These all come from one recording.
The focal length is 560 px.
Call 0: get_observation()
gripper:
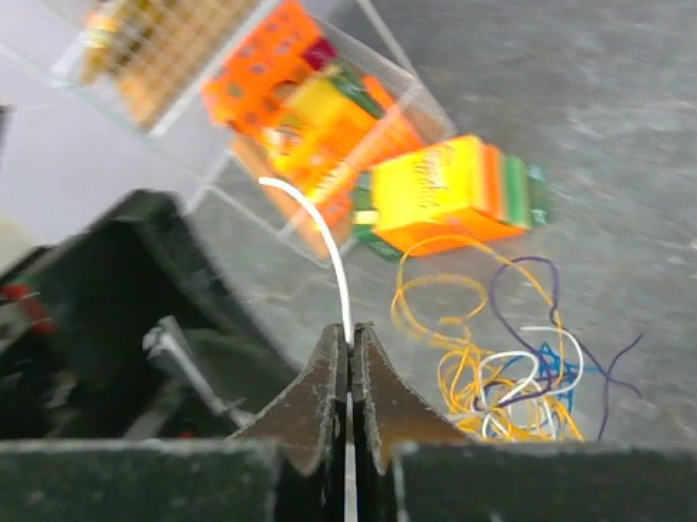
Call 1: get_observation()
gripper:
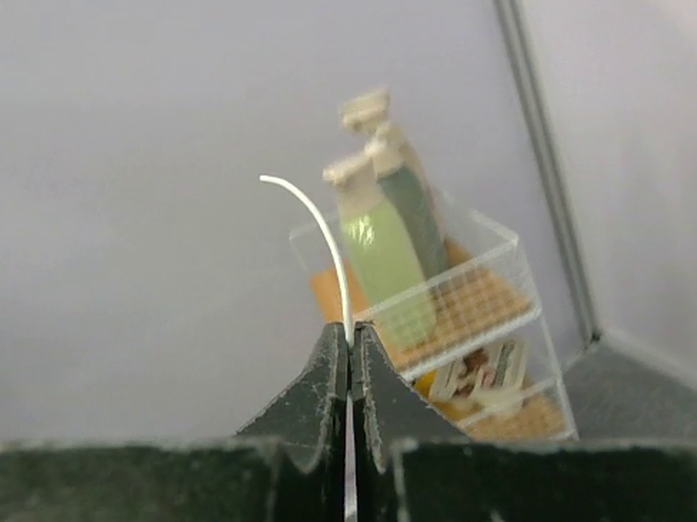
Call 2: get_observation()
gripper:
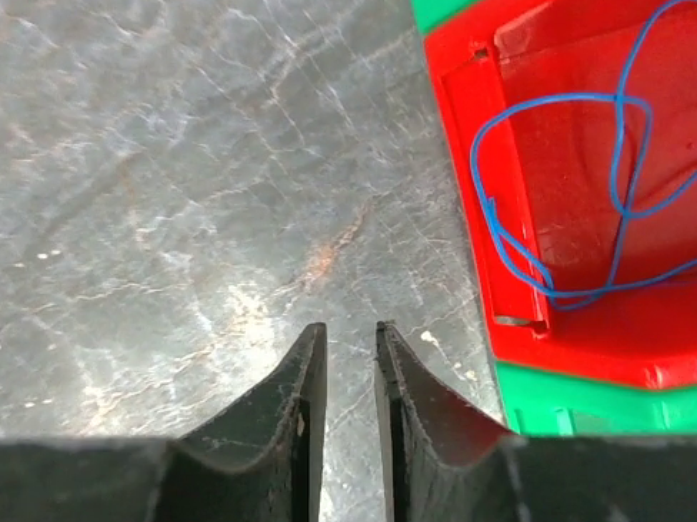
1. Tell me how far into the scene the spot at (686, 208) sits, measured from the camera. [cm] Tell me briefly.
Estimated at 21.2 cm.
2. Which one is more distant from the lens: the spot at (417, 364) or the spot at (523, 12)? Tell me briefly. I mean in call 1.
The spot at (523, 12), I'd say.
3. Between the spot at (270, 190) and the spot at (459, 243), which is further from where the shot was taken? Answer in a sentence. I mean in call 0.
The spot at (270, 190) lies farther out.
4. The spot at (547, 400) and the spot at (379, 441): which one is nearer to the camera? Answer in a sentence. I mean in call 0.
The closer one is the spot at (379, 441).
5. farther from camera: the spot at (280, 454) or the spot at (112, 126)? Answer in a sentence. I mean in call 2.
I think the spot at (112, 126).
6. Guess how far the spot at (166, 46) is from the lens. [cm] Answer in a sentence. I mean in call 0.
The camera is 44.8 cm from the spot at (166, 46).
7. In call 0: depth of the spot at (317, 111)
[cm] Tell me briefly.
Maybe 55.4 cm.
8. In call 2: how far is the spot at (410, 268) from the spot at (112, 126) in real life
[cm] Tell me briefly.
14.7 cm or so.
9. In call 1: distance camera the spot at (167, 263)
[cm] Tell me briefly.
78.1 cm from the camera.
